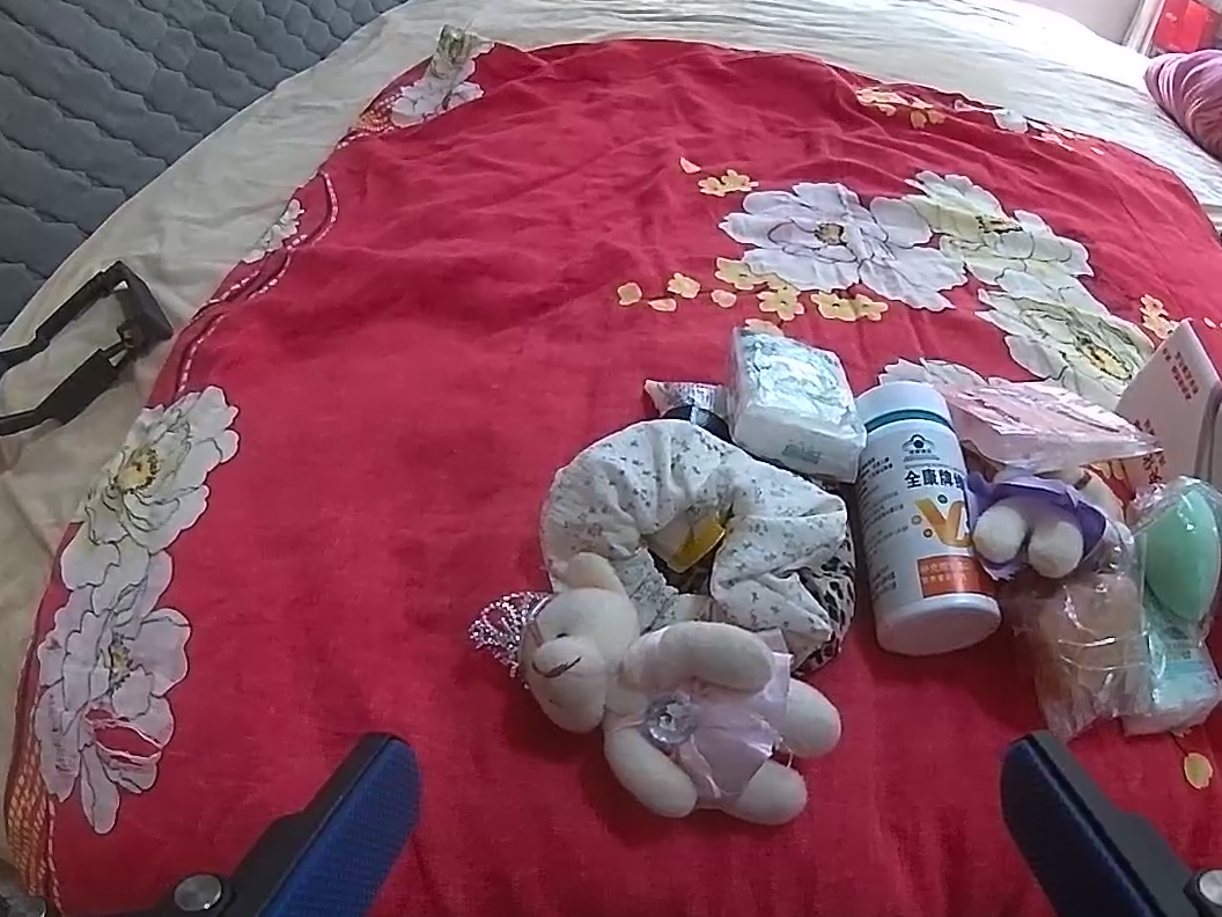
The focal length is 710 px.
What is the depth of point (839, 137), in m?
0.530
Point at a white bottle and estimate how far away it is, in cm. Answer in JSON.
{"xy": [932, 594], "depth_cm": 24.6}
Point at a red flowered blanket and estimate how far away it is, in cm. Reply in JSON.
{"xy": [539, 234], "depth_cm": 39.9}
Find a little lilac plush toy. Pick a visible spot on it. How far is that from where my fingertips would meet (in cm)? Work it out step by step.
Where the fingertips would meet: pixel (714, 718), depth ≈ 13.1 cm
Little lilac plush toy: pixel (694, 709), depth ≈ 21.2 cm
Forward = object depth - fingertip depth = 21.2 - 13.1 = 8.1 cm
Right of the fingertips ≈ -0.6 cm
Down from the fingertips ≈ 1.9 cm
Distance = √(forward² + right² + down²) = √(8.1² + (-0.6)² + 1.9²) = 8.3 cm
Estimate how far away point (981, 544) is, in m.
0.251
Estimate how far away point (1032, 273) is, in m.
0.457
